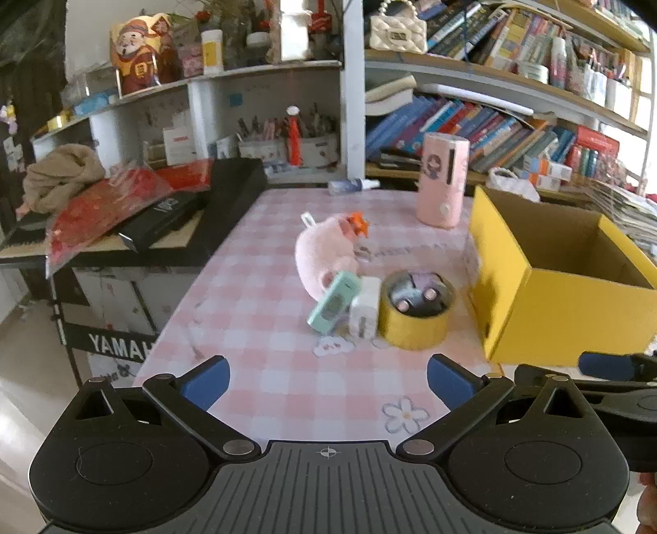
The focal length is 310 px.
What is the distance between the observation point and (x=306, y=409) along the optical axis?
246mm

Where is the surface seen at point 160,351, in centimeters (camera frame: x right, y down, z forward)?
(-18.6, 7.5, 29.5)

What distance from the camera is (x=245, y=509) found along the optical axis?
42mm

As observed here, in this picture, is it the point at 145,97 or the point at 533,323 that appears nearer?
the point at 533,323

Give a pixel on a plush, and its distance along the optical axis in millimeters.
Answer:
[321, 257], 336 millimeters

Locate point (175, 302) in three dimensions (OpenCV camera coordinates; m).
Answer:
(-0.574, 0.072, 1.038)

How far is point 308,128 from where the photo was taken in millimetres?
795

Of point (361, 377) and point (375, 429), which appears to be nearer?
point (375, 429)

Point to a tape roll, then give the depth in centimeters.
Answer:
(414,323), 27.9 centimeters

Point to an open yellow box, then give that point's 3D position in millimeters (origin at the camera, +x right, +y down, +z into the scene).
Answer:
(563, 304), at (211, 20, 219)

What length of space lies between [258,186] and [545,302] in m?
0.613

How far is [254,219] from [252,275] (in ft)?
0.612

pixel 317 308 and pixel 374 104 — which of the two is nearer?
pixel 317 308

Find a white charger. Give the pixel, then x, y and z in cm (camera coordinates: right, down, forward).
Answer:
[365,306], at (3.4, 2.2, 29.3)

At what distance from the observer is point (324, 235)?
347mm

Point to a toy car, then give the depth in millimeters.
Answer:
(414, 294), 284 millimeters

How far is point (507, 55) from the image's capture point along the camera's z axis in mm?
507

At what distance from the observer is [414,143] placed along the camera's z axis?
68.7cm

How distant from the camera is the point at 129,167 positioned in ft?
2.228

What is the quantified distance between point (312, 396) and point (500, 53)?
32.96 inches

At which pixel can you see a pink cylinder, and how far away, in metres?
[441, 181], 0.470 metres

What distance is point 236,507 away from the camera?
42 millimetres

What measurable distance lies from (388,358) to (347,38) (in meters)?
0.605
